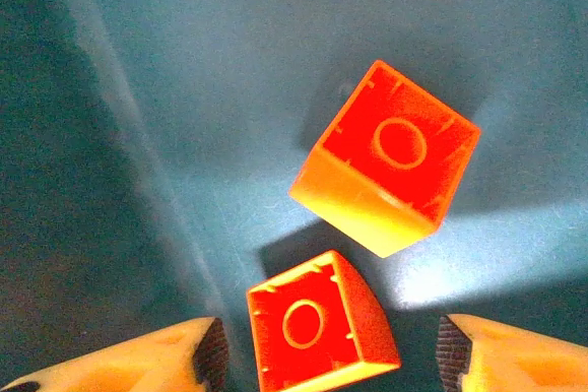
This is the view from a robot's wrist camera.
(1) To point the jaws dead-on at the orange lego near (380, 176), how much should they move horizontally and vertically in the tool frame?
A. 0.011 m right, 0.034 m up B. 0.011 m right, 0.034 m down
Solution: A.
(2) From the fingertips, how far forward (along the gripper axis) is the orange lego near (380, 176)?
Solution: 0.015 m
